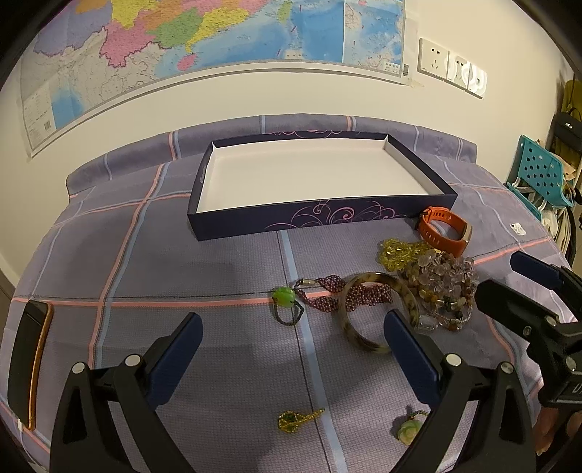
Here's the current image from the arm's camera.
<question>Not the pixel distance, the real one: how far is pixel (337, 399) from pixel (138, 100)?</question>
<answer>Approximately 52.0 cm</answer>
<question>pixel (337, 399) further than 20 cm from cam</question>
<answer>Nope</answer>
<question>Now find how far pixel (417, 231) is from pixel (101, 271).</question>
<answer>Approximately 33.4 cm</answer>
<question>From where this photo was taken, how far away is pixel (279, 274)?</question>
<answer>Approximately 17.3 cm</answer>
<question>In this picture, how far from the camera is pixel (384, 85)?</question>
<answer>Approximately 33.4 cm</answer>
<question>What's the depth of pixel (417, 231) in this frame?</question>
<answer>Approximately 21.0 cm</answer>
